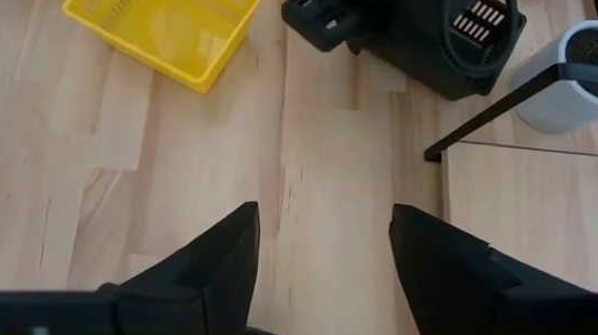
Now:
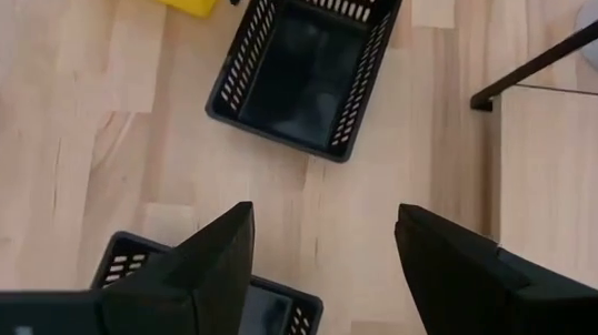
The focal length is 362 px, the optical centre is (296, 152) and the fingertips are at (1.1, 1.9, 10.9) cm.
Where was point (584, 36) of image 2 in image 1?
[515, 97]
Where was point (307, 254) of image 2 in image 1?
[281, 303]
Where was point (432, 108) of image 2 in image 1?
[390, 160]
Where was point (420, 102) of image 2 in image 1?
[379, 156]
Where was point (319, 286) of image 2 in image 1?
[293, 331]
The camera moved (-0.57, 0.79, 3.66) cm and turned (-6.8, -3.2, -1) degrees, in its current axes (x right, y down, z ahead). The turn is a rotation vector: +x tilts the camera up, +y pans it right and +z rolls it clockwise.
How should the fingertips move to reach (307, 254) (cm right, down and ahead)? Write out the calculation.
Same point in image 1: (281, 303)
Lens distortion: small
Corrected for the turn = (281, 303) rotated by (6.8, 3.2, 1) degrees = (299, 255)
Parallax in x = 299 - 307 = -8 px, too small to triangulate
Estimated depth: about 30.2 cm
Right of the camera = (x - centre x) * depth / focal length = (307 - 296) * 30.2 / 362 = 0.9 cm
Down from the camera = (y - centre y) * depth / focal length = (254 - 152) * 30.2 / 362 = 8.5 cm
From the fingertips = (right, down, depth) - fingertips = (0.9, 8.5, 30.2) - (1.1, 1.9, 10.9) = (-0.2, 6.6, 19.3) cm
Would closing now pinch that exact spot? no
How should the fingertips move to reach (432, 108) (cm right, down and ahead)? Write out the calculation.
Same point in image 1: (390, 160)
Lens distortion: small
Corrected for the turn = (390, 160) rotated by (6.8, 3.2, 1) degrees = (413, 119)
Parallax in x = 413 - 432 = -19 px
Pixels from centre = 413 - 296 = 117 px
Depth = (focal length * move right - pixels from centre * move ahead) / parallax = (362 * (-0.57) - 117 * 3.66) / (-19) = (-206.34 - 428.22) / (-19) = -634.56 / (-19) = 33.4 cm
Right of the camera = (x - centre x) * depth / focal length = (432 - 296) * 33.4 / 362 = 12.5 cm
Down from the camera = (y - centre y) * depth / focal length = (108 - 152) * 33.4 / 362 = -4.1 cm
From the fingertips = (right, down, depth) - fingertips = (12.5, -4.1, 33.4) - (1.1, 1.9, 10.9) = (11.4, -6.0, 22.5) cm
Would closing now pinch that exact spot? no
